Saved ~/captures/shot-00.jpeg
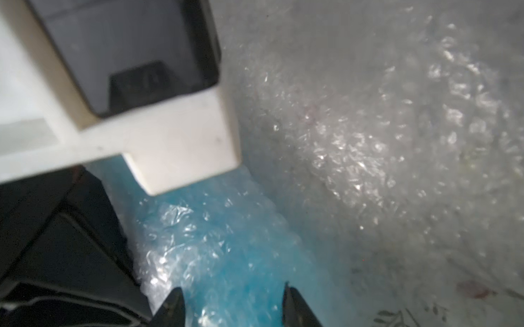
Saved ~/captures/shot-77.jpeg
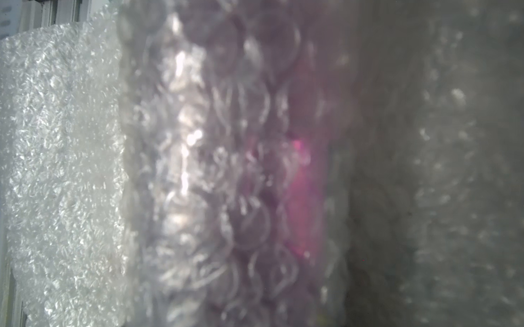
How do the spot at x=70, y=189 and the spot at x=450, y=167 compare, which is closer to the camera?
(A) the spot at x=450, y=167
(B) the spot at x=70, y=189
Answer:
A
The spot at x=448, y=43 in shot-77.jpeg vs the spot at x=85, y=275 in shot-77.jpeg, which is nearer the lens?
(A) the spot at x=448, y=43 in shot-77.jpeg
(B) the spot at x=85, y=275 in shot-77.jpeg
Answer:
A
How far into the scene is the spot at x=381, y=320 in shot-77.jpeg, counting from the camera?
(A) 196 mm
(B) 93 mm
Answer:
B
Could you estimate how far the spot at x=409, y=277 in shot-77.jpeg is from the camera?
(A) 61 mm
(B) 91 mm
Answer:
B
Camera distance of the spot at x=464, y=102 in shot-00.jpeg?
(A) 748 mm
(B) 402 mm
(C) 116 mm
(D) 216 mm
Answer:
C
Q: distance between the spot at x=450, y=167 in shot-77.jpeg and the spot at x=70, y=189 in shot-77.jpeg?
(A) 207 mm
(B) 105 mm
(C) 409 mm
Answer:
A
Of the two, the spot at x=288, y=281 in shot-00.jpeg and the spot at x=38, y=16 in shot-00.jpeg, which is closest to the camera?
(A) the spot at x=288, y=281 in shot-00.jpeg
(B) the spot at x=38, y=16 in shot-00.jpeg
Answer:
B
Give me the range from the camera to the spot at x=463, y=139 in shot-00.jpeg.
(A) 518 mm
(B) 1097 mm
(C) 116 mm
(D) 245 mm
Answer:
C
